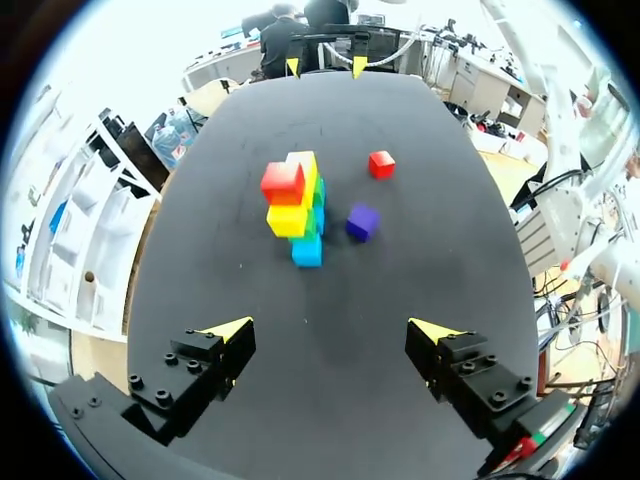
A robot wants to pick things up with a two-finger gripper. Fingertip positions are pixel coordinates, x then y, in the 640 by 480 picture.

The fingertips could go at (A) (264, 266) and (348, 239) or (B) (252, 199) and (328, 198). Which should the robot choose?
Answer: B

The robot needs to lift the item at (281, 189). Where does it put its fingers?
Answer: [[258, 183], [329, 183]]

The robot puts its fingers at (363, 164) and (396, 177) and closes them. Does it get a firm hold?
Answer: Yes

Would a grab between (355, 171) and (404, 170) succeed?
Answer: Yes

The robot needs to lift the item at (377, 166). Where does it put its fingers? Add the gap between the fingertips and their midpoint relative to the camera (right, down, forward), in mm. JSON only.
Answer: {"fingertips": [[357, 172], [401, 165]], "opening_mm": 76, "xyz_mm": [81, -120, 313]}

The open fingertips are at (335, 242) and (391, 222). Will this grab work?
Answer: No

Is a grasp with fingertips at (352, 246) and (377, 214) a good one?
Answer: Yes

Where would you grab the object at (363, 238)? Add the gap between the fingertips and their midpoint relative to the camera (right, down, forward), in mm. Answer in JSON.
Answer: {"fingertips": [[362, 248], [379, 216]], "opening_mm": 53, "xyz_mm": [53, -16, 266]}

